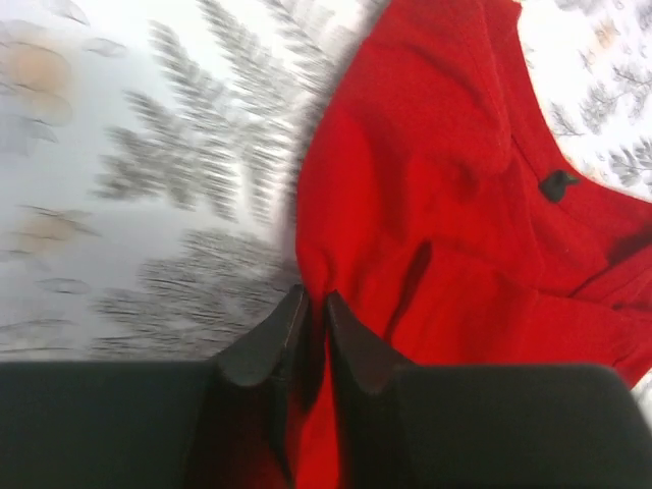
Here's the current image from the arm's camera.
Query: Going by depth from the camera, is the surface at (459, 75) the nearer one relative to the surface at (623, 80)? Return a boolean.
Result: true
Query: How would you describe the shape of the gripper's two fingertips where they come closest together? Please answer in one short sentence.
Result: The fingertips taper to narrow points.
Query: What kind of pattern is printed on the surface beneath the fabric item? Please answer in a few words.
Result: Fern-like leaves and plant sprigs
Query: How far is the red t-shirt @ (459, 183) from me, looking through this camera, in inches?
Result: 6.2 inches
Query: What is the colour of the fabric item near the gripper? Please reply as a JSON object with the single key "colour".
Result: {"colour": "red"}
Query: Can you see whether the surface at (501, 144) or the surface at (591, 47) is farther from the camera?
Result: the surface at (591, 47)
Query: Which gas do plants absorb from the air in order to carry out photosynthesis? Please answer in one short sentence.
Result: Plants absorb carbon dioxide for photosynthesis.
